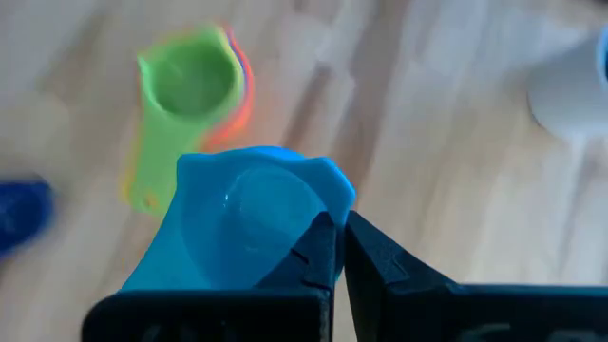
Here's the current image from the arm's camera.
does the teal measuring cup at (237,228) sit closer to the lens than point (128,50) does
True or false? true
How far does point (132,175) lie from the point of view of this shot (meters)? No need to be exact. about 0.22 meters
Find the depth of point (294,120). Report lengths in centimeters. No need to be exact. about 30 centimeters
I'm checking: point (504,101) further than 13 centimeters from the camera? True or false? true
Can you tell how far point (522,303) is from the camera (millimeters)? about 35 millimeters
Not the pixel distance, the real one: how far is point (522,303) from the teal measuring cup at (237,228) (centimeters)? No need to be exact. about 10 centimeters
